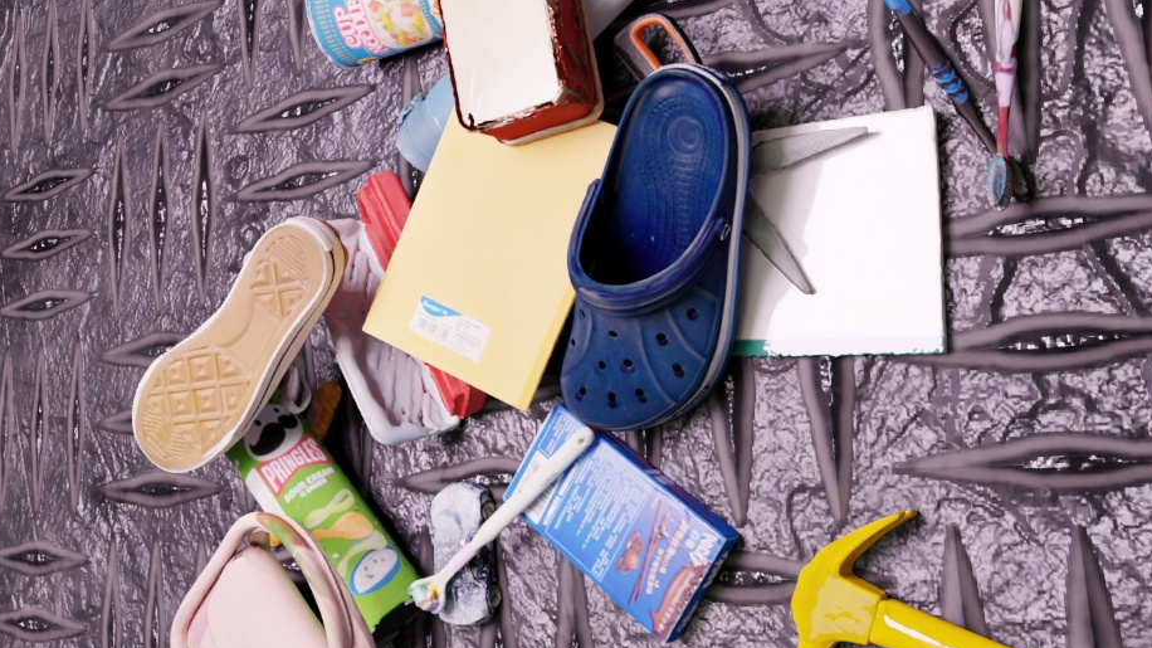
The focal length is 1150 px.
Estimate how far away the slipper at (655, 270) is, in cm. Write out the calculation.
Opposite edges: (671, 63), (641, 428)
Real size across the view ~ 23.2 cm
Size in pixels = sqrt((671 - 641)**2 + (428 - 63)**2) = 366 px
Depth = focal length * real size / size in pixels = 1150 * 23.2 / 366 = 72.9 cm
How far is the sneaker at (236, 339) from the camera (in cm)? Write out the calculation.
Opposite edges: (338, 235), (144, 455)
Real size across the view ~ 22.2 cm
Size in pixels = sqrt((338 - 144)**2 + (455 - 235)**2) = 293 px
Depth = focal length * real size / size in pixels = 1150 * 22.2 / 293 = 87.1 cm
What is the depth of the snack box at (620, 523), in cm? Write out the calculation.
Opposite edges: (527, 452), (705, 591)
Real size across the view ~ 15.4 cm
Size in pixels = sqrt((705 - 527)**2 + (591 - 452)**2) = 226 px
Depth = focal length * real size / size in pixels = 1150 * 15.4 / 226 = 78.4 cm
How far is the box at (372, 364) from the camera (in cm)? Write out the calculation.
Opposite edges: (358, 191), (451, 430)
Real size across the view ~ 19.7 cm
Size in pixels = sqrt((451 - 358)**2 + (430 - 191)**2) = 256 px
Depth = focal length * real size / size in pixels = 1150 * 19.7 / 256 = 88.5 cm
